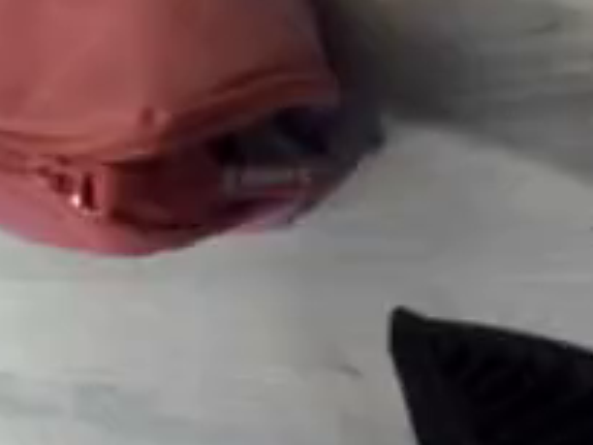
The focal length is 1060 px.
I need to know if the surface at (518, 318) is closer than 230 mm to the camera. no
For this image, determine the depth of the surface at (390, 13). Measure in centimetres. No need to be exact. 28 cm
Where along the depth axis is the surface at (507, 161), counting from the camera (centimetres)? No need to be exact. 28 cm
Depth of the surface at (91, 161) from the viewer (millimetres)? 242 mm
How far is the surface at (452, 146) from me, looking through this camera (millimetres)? 286 mm
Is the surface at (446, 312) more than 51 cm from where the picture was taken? no
